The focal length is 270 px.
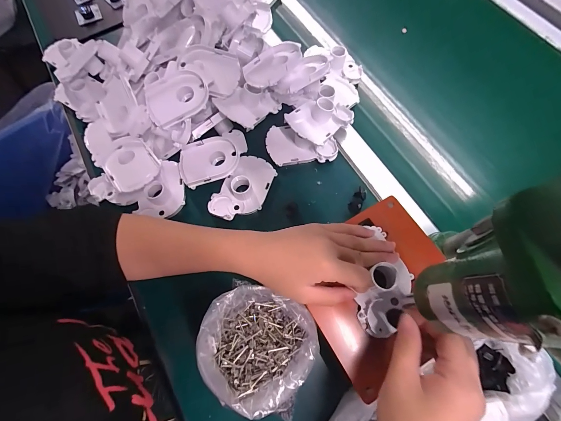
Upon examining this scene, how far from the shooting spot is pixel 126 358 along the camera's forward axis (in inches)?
9.40

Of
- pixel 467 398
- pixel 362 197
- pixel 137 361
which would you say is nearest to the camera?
pixel 467 398

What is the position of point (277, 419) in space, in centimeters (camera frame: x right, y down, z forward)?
(-0.3, 23.1, 30.1)

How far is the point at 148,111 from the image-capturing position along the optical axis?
14.64 inches

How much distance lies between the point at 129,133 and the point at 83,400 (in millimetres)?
314

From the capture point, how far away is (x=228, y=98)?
0.394m

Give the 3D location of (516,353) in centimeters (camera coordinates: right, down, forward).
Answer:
(23.7, 14.4, 27.4)

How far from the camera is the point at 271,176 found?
394 mm

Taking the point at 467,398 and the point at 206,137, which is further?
the point at 206,137

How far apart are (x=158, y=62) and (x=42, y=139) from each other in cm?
43.9

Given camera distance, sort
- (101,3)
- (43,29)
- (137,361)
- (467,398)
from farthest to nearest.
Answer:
(43,29) → (101,3) → (137,361) → (467,398)

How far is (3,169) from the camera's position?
24.92 inches

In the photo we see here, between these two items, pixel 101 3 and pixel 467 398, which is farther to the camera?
pixel 101 3

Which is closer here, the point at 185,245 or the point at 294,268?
the point at 294,268

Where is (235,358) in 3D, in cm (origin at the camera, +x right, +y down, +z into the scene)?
(-4.2, 13.7, 25.3)

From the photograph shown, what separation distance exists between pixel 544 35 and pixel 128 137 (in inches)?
28.20

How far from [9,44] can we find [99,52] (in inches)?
29.66

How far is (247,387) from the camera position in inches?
9.58

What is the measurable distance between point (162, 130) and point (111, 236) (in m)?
0.160

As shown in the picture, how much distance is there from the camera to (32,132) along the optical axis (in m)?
0.622

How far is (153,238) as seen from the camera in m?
0.294

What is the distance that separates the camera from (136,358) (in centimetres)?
24.8

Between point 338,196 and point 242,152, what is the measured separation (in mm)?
153
